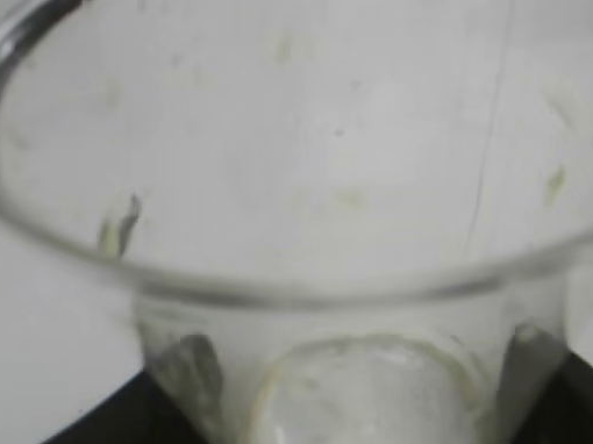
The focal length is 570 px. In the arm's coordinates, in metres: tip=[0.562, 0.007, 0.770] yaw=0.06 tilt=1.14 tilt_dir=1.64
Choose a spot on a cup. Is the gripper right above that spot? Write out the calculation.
Cup: at (356, 233)
Where the gripper would land: (363, 410)
Error right in the image ≈ -0.001 m
Error up in the image ≈ 0.068 m
Image right, in the arm's axes = (cos(yaw), sin(yaw)) = (cos(0.06), sin(0.06)) = (0.998, 0.060)
Image up, in the arm's axes = (-sin(yaw), cos(yaw)) = (-0.060, 0.998)
Move = error right × image right + error up × image up = -0.001 × (0.998, 0.060) + 0.068 × (-0.060, 0.998) = (-0.005, 0.068) m
New position = tip + move = (0.562, 0.007) + (-0.005, 0.068) = (0.557, 0.075) m
Distance to move = √((-0.005)² + 0.068²) = 0.068 m
Lined up (within 0.02 m)? 0.068 ≥ 0.02, so no
